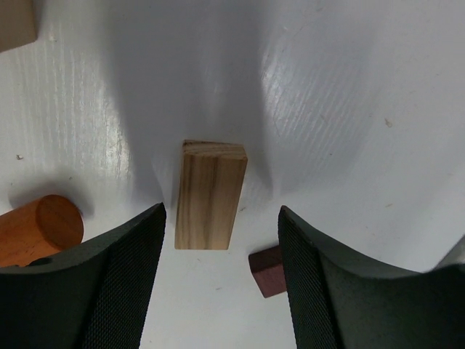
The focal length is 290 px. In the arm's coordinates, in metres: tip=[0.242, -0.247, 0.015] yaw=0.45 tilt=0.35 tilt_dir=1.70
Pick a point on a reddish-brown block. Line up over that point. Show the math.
Reddish-brown block: pixel (265, 262)
Where the gripper would land: (220, 210)
Offset right in the picture ≈ 0.028 m
Offset up in the picture ≈ -0.046 m
Picture right, in the arm's axes = (cos(yaw), sin(yaw)) = (cos(0.45), sin(0.45)) = (0.900, 0.435)
Picture up, in the arm's axes = (-sin(yaw), cos(yaw)) = (-0.435, 0.900)
Move = offset right × picture right + offset up × picture up = 0.028 × (0.900, 0.435) + (-0.046) × (-0.435, 0.900) = (0.045, -0.029) m
Target = tip + move = (0.242, -0.247) + (0.045, -0.029) = (0.287, -0.276) m
Distance to move = √(0.045² + (-0.029)²) = 0.054 m
Already lined up (within 0.02 m)? 0.054 ≥ 0.02, so no
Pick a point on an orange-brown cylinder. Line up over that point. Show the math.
Orange-brown cylinder: pixel (46, 227)
Where the gripper would land: (220, 210)
Offset right in the picture ≈ -0.078 m
Offset up in the picture ≈ 0.008 m, after correcting for the viewing angle (in raw pixels, the point is below the landing spot)
Picture right, in the arm's axes = (cos(yaw), sin(yaw)) = (cos(0.45), sin(0.45)) = (0.900, 0.435)
Picture up, in the arm's axes = (-sin(yaw), cos(yaw)) = (-0.435, 0.900)
Move = offset right × picture right + offset up × picture up = -0.078 × (0.900, 0.435) + 0.008 × (-0.435, 0.900) = (-0.074, -0.027) m
Target = tip + move = (0.242, -0.247) + (-0.074, -0.027) = (0.168, -0.274) m
Distance to move = √((-0.074)² + (-0.027)²) = 0.079 m
Already lined up (within 0.02 m)? 0.079 ≥ 0.02, so no
